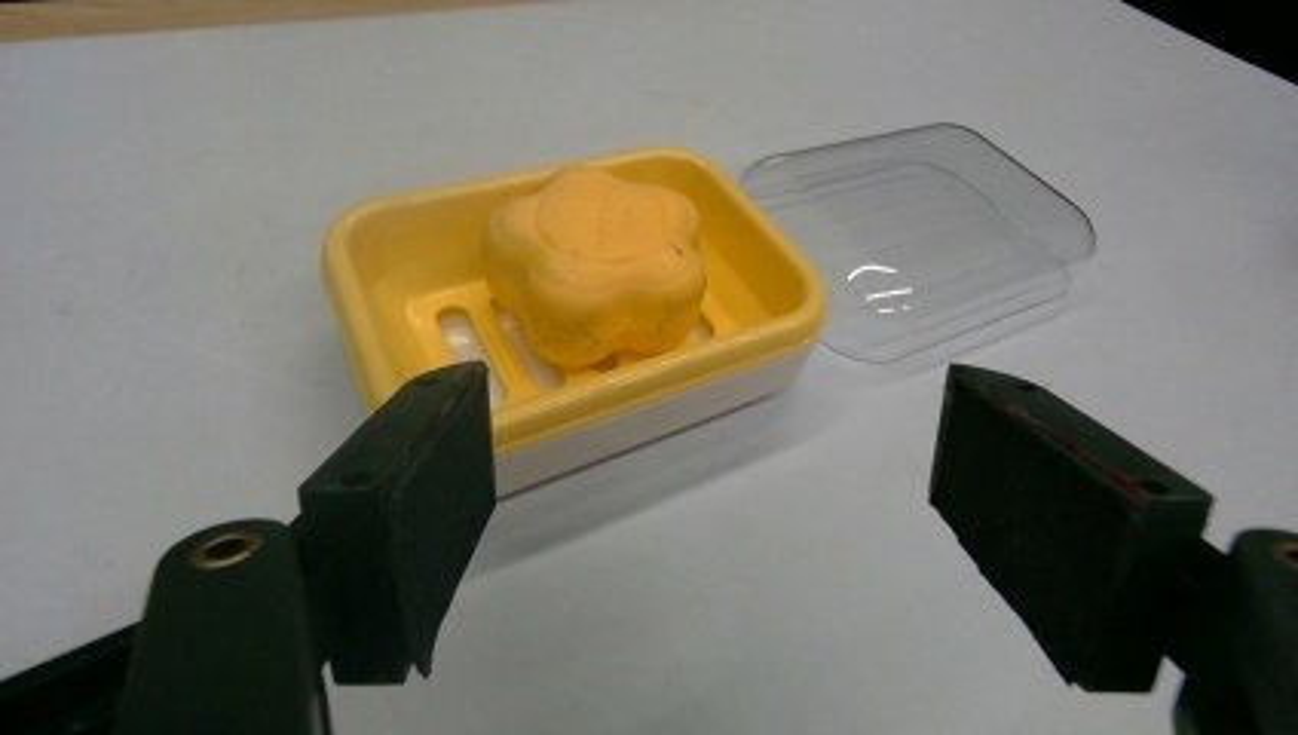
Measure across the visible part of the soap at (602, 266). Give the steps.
Real size ~ 6.1 cm
Edge pixels: (488, 284), (703, 251)
Size in pixels = sqrt((703 - 488)**2 + (284 - 251)**2) = 218 px
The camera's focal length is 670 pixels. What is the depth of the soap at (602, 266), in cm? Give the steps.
Distance = focal length * real size / size in pixels = 670 * 6.1 / 218 = 18.7 cm
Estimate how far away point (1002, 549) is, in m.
0.083
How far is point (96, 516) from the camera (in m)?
0.160
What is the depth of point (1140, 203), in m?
0.320
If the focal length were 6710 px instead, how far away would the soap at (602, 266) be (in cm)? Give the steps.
Distance = focal length * real size / size in pixels = 6710 * 6.1 / 218 = 187.8 cm
